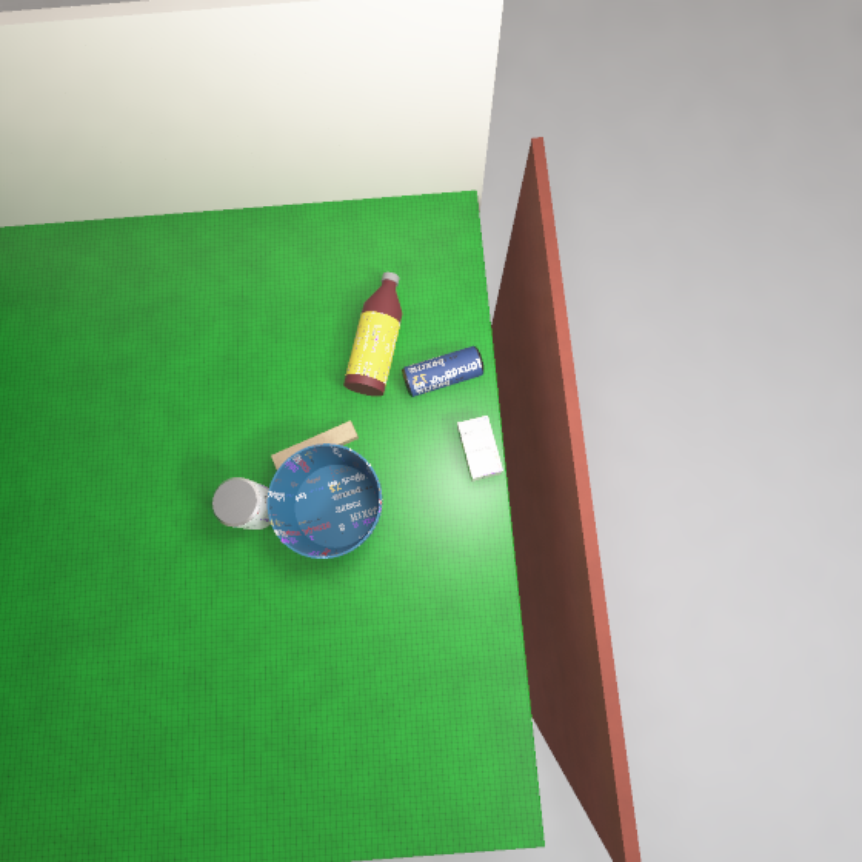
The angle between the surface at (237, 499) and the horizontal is 0°.
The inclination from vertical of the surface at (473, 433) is 90°.
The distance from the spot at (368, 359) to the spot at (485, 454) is 0.247m.
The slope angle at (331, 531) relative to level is 0°.
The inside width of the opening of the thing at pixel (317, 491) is 0.166m.
